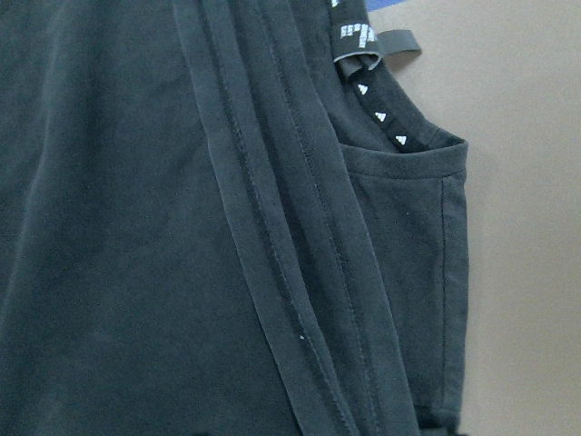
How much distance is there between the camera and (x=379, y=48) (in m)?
0.250

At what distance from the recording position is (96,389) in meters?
0.226

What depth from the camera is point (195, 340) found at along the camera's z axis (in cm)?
23.0

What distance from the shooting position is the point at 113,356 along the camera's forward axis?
22.9 cm

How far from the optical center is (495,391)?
228mm

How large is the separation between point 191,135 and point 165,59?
0.053 meters

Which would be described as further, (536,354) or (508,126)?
(508,126)

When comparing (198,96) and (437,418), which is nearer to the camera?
(437,418)

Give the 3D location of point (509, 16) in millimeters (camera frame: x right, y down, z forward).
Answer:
(137, -125, 262)

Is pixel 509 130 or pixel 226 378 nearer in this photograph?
pixel 226 378

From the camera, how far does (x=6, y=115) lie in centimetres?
25.4

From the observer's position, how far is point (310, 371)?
22.3 centimetres

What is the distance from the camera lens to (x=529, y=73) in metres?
0.257

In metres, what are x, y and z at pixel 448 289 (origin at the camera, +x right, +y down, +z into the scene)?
(0.087, 0.040, 0.233)

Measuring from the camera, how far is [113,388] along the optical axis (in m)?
0.226

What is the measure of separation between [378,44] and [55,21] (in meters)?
0.202

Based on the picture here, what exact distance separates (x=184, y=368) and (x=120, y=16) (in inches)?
8.55

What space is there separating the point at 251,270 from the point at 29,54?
0.635ft

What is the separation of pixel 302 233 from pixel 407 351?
0.282 feet

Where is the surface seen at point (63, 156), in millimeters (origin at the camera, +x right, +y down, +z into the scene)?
(-136, -36, 249)

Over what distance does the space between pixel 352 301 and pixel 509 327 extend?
0.292 ft
